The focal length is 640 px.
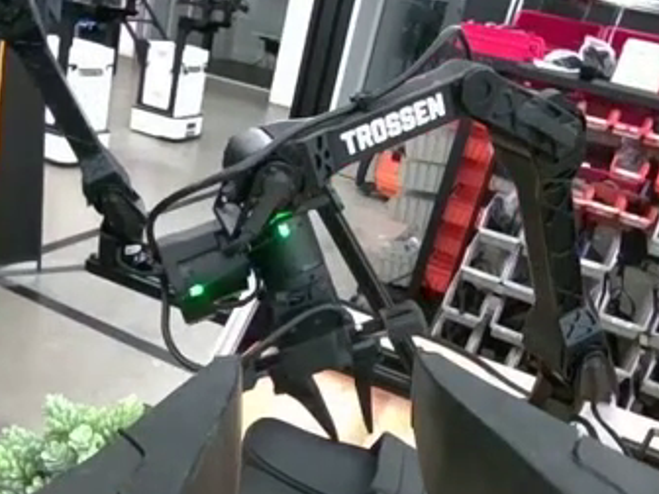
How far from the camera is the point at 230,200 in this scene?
19.96 inches

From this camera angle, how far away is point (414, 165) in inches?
107.96

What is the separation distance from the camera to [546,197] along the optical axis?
59.5 centimetres

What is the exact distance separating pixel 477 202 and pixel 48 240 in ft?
6.415

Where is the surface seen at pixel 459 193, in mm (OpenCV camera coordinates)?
(500, -209, 2560)

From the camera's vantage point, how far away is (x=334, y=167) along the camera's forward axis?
518mm

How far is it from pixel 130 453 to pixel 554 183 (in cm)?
57.1

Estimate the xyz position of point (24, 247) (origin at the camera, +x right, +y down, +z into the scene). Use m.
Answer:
(-1.287, 0.003, 2.549)

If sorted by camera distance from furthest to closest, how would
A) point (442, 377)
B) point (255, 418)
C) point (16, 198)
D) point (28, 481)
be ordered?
point (16, 198), point (255, 418), point (28, 481), point (442, 377)

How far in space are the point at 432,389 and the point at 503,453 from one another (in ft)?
0.071

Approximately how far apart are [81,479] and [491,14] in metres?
3.888

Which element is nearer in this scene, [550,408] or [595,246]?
[550,408]

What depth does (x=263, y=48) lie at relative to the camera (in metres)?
4.885

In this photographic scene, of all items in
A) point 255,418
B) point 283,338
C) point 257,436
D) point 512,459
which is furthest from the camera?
point 255,418

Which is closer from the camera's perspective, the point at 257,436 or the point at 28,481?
the point at 28,481

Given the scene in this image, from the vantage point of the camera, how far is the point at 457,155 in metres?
2.518

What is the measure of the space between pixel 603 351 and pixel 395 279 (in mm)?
2157

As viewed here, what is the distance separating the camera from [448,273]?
2620mm

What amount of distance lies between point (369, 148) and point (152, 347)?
76.80 inches

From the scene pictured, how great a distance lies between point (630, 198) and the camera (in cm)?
210.2

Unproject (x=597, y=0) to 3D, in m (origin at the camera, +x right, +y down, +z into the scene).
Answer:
(1.385, -1.285, 3.514)

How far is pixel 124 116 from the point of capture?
4734mm

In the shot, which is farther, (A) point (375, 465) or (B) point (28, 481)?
(A) point (375, 465)
